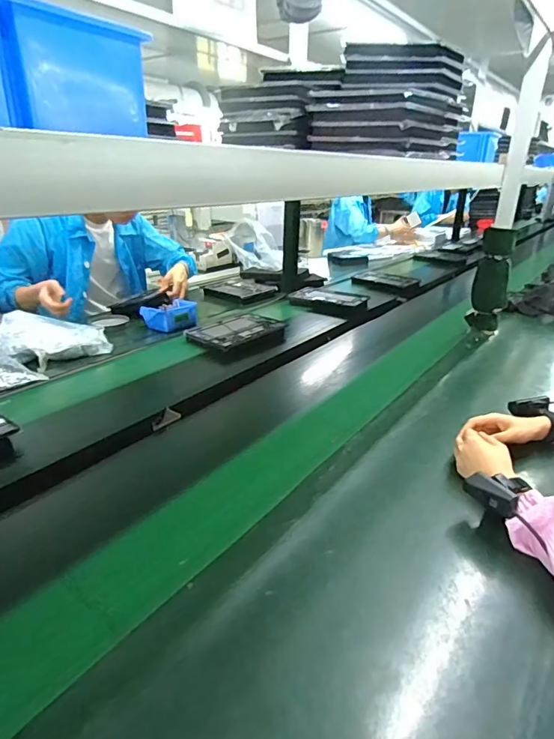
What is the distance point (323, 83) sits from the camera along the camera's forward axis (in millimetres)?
1080

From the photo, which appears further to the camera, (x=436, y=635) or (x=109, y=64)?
(x=109, y=64)

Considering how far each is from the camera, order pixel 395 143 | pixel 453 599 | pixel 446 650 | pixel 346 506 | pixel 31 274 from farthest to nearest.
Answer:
pixel 31 274, pixel 395 143, pixel 346 506, pixel 453 599, pixel 446 650

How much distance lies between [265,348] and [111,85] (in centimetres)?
78.1

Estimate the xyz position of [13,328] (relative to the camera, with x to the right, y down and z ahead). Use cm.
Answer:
(-59.6, -9.2, 105.5)

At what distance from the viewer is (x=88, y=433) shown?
1.243 metres

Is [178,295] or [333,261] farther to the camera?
[333,261]

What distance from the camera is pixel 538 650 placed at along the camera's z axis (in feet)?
1.605

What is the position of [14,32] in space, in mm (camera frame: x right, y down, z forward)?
(-279, -358, 496)

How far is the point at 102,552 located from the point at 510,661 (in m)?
0.464

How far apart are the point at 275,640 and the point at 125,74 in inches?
27.90

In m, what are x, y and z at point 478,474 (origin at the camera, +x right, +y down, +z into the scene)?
(0.284, 0.148, 0.656)

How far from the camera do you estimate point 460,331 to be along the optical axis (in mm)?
1297

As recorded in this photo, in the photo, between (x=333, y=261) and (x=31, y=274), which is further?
(x=333, y=261)

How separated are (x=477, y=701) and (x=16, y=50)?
0.813 m

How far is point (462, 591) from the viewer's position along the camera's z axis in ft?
1.819

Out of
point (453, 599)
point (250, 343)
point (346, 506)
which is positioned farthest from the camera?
point (250, 343)

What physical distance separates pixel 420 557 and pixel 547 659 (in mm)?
164

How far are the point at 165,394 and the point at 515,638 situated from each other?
44.88 inches

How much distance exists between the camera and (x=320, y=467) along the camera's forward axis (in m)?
0.737

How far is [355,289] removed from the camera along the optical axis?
182.8 centimetres

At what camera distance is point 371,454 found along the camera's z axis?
0.788 meters

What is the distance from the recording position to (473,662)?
47.5 centimetres
